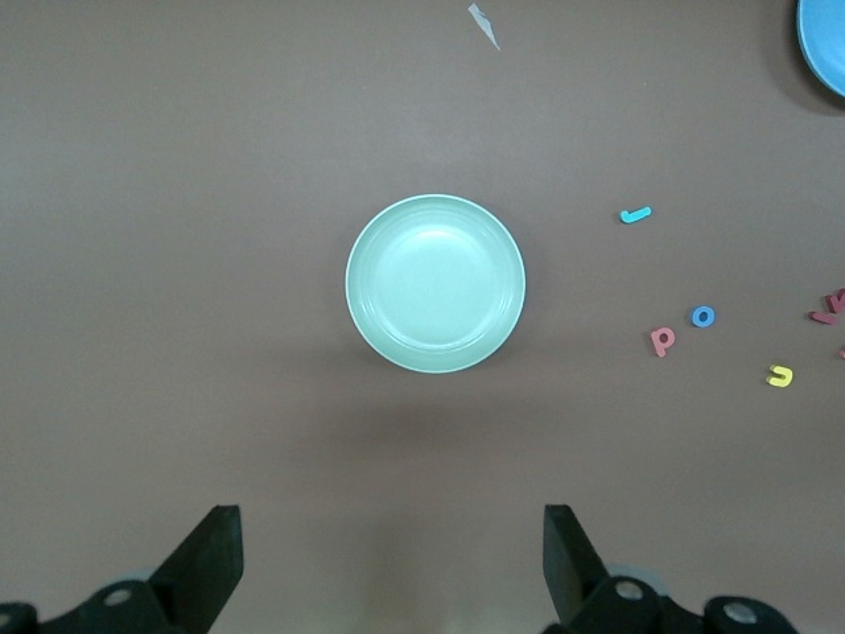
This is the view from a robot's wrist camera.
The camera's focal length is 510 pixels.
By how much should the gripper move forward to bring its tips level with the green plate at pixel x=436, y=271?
The green plate is 42.4 cm ahead.
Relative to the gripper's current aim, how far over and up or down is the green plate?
Just 2.1 cm to the right and 8.3 cm up.
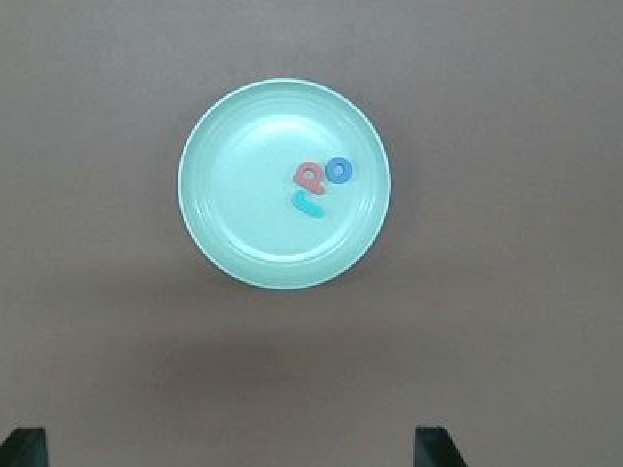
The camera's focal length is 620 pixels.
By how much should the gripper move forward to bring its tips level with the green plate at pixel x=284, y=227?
The green plate is 44.1 cm ahead.
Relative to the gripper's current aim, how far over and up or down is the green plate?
Just 2.1 cm to the right and 0.3 cm up.
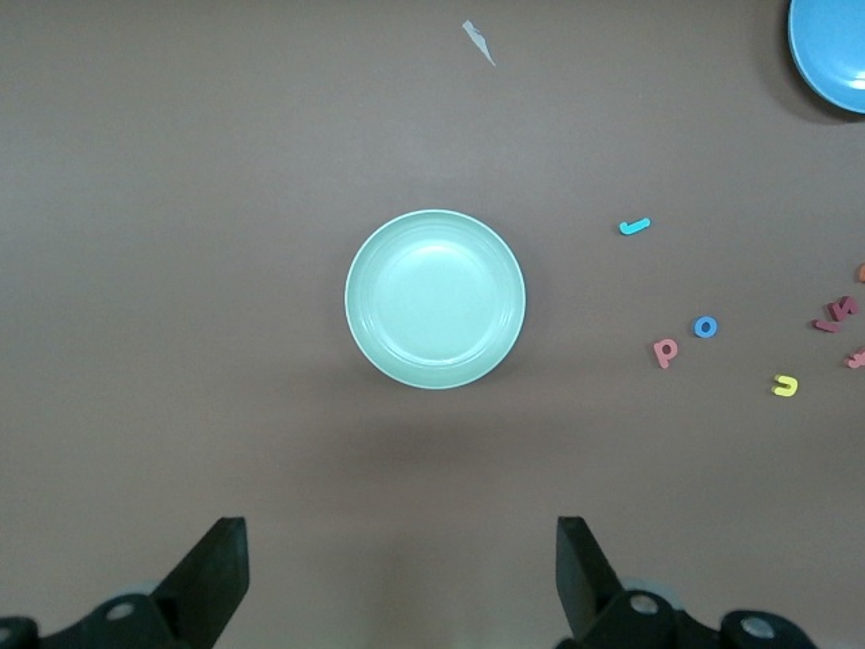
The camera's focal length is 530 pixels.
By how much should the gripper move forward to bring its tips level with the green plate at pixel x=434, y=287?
The green plate is 43.5 cm ahead.
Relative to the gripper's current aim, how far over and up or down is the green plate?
Just 0.7 cm to the right and 7.3 cm up.
